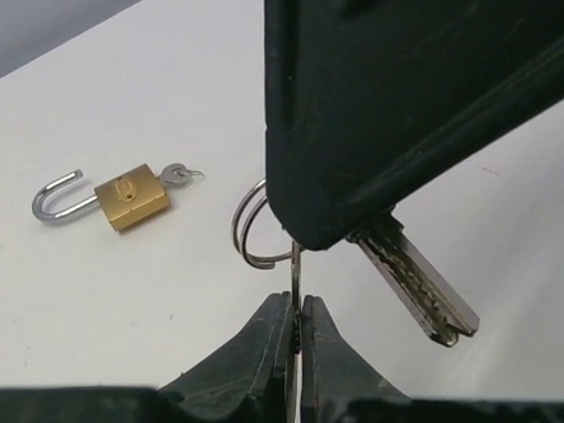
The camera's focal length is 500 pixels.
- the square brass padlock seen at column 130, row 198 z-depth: 31.8 cm
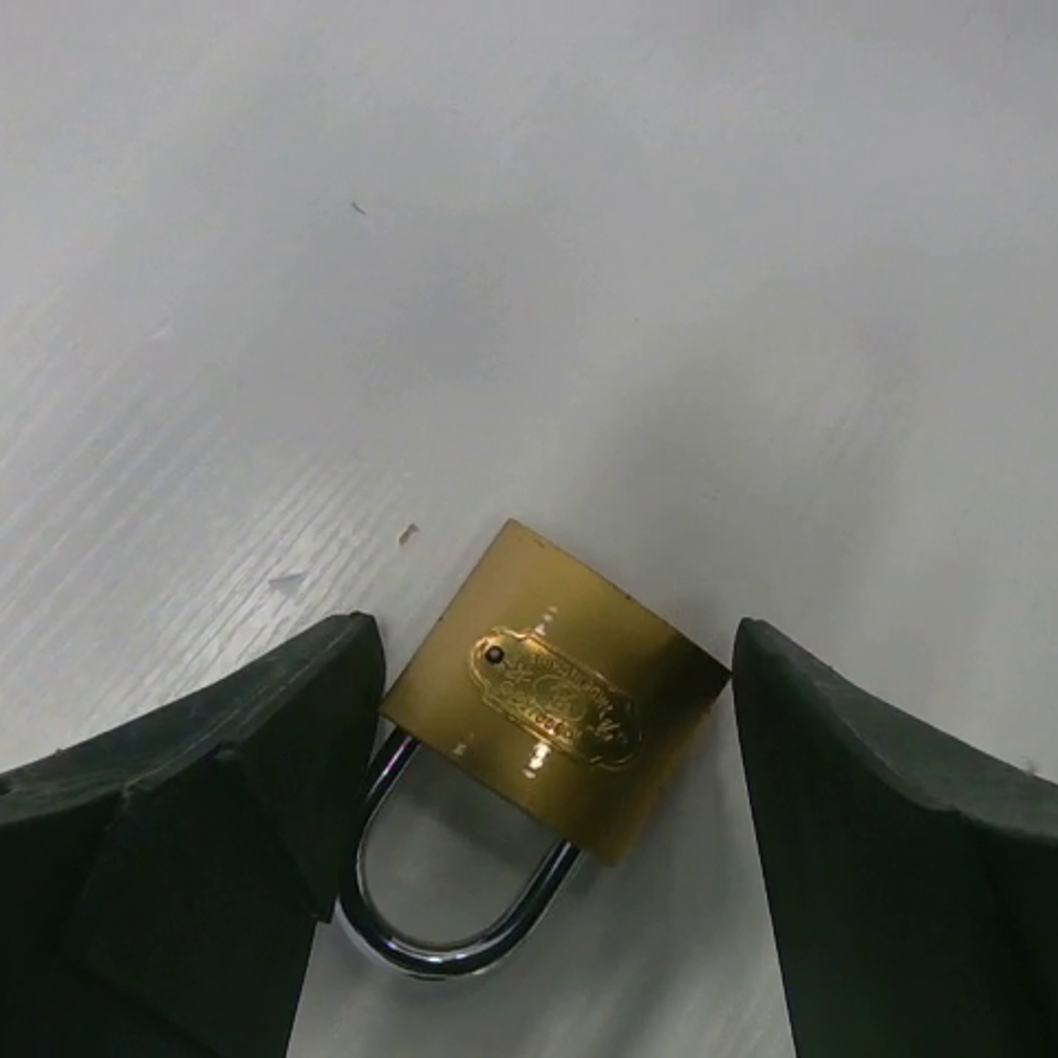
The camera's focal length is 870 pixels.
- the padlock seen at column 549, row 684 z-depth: 13.4 cm
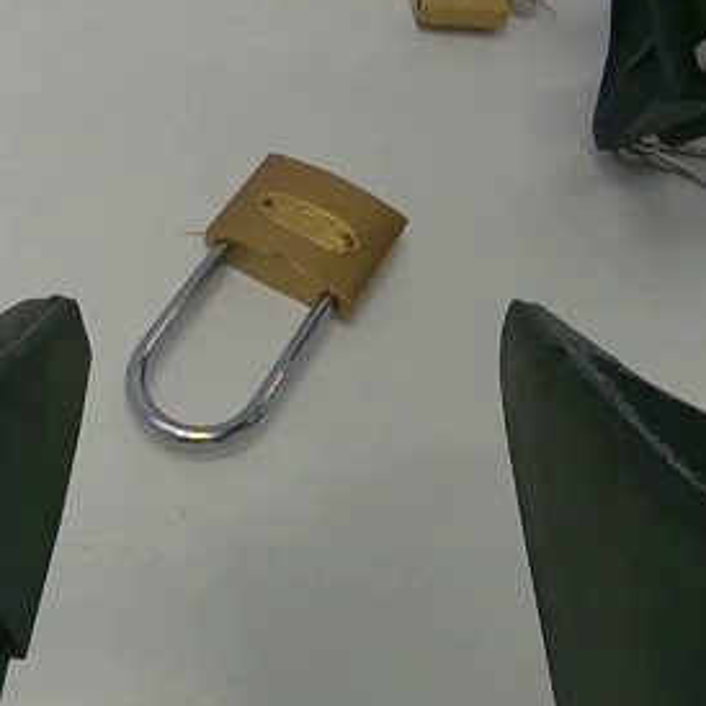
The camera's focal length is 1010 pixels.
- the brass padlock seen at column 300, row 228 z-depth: 34.2 cm
